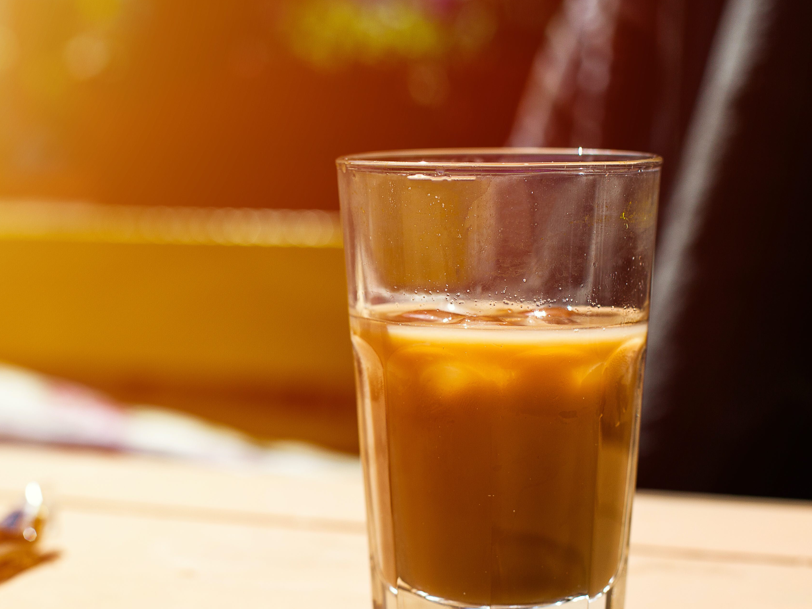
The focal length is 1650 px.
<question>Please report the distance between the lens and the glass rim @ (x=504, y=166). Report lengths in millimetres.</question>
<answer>395 millimetres, roughly.</answer>
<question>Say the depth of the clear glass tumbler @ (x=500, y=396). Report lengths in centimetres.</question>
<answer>Maybe 40.8 centimetres.</answer>
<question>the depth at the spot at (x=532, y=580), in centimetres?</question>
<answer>40.8 centimetres from the camera.</answer>
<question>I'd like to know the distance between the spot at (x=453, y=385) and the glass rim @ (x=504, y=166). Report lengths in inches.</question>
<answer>About 2.2 inches apart.</answer>
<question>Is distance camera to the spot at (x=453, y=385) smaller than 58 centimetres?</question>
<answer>yes</answer>
